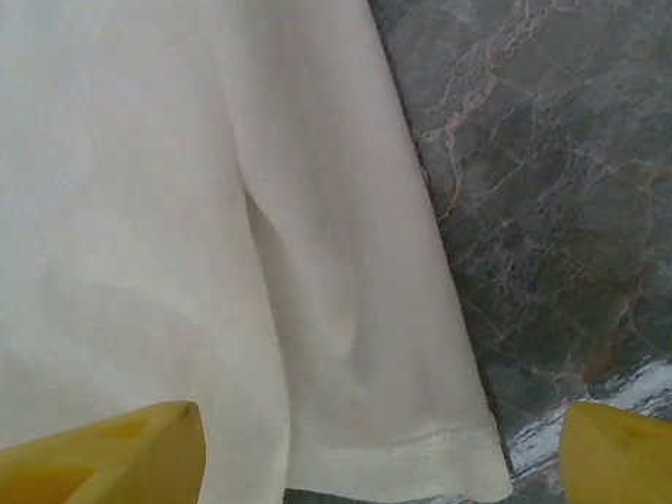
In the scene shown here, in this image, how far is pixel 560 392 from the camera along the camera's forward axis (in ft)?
0.462

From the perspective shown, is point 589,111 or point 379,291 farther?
point 379,291

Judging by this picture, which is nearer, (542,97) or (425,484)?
(542,97)

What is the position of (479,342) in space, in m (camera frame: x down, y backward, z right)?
(0.023, -0.145, 0.037)

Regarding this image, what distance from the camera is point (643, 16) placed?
4.70 inches

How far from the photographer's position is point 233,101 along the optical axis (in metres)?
0.154

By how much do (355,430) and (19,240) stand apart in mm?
120

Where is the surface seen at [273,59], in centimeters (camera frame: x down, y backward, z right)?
(-5.1, -14.9, -1.6)

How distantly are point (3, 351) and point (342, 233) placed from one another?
12.1 cm

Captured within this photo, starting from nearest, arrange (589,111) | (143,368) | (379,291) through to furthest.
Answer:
1. (589,111)
2. (379,291)
3. (143,368)

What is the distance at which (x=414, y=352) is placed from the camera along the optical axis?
0.493 feet

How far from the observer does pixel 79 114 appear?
17.1 cm

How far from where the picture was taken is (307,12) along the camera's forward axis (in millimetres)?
144

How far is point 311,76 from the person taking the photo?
0.480 feet

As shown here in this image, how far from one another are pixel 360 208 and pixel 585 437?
82 millimetres

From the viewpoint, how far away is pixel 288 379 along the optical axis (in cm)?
16.4

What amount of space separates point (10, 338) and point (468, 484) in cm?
14.7

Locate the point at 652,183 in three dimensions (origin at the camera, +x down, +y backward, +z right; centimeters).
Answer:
(-1.6, -12.5, 7.3)

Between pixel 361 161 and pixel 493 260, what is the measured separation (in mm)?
42

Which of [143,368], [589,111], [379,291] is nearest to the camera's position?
[589,111]

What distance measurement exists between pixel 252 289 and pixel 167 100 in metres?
0.058

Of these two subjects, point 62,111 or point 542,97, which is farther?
point 62,111

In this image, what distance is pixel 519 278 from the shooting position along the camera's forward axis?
0.139 meters
